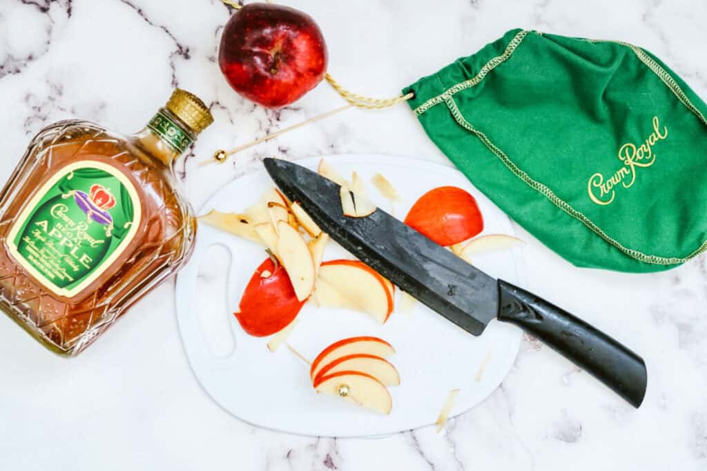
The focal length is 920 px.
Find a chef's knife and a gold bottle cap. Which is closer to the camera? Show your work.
Chef's knife: pixel (460, 283), depth ≈ 64.9 cm
Gold bottle cap: pixel (189, 110), depth ≈ 57.7 cm
Depths: 57.7 < 64.9
Closer: gold bottle cap
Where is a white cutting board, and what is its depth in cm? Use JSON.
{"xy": [315, 329], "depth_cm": 66.7}
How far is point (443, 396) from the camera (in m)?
0.67
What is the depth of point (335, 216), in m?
0.64
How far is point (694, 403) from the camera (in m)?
0.71
